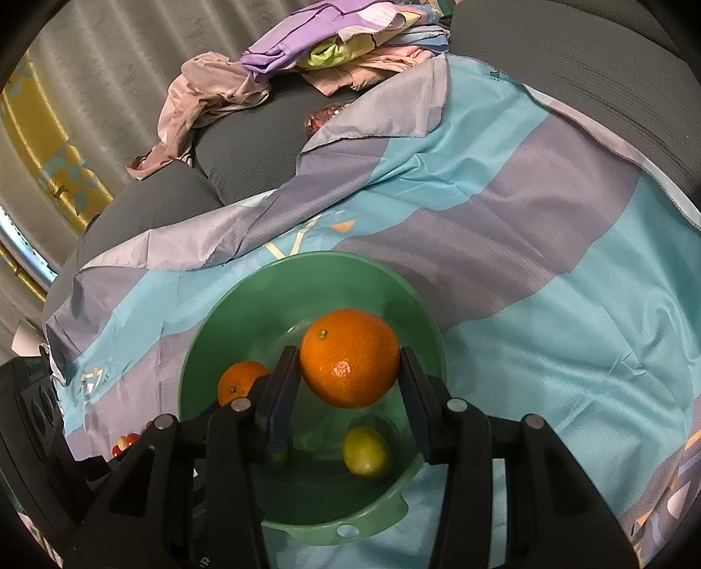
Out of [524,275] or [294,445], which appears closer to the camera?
[294,445]

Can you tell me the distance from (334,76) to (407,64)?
0.140 meters

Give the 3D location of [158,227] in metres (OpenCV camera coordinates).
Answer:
(-0.388, -0.118, 0.430)

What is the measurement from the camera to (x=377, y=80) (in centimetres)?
40.2

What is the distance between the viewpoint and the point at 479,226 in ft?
0.945

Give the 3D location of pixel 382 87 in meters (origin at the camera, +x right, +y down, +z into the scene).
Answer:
(0.047, -0.306, 0.329)

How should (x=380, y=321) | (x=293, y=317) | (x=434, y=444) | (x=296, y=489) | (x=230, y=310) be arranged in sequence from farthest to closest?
(x=293, y=317) > (x=230, y=310) > (x=296, y=489) > (x=380, y=321) > (x=434, y=444)

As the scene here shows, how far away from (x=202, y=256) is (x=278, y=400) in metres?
0.417

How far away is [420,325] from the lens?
0.169m

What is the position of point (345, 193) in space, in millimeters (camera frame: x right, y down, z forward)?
(-8, -134, 374)

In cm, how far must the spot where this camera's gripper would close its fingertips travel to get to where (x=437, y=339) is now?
5.1

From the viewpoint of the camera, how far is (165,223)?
434mm

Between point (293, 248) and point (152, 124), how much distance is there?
82.4 centimetres

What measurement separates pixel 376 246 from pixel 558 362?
0.227 m

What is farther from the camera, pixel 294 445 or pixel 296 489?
pixel 294 445

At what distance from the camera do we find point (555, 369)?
6.56 inches

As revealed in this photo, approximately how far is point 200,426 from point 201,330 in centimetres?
16.5

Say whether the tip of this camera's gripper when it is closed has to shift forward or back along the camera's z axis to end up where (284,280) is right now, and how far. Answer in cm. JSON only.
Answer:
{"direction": "forward", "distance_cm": 10.5}

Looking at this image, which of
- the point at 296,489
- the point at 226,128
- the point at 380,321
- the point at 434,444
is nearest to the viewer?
the point at 434,444

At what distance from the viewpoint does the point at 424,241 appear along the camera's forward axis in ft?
0.962

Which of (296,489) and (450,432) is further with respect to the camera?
(296,489)

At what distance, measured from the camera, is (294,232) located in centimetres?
36.2

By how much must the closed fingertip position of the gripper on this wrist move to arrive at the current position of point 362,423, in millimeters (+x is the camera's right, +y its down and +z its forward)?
(7, 74, 66)

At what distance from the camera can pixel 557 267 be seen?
0.222 meters

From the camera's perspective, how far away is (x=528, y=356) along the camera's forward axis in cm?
18.5

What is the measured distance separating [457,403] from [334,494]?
0.473ft

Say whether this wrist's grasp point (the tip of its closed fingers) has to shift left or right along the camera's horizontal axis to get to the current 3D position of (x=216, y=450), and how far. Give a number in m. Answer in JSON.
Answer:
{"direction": "left", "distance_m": 0.036}
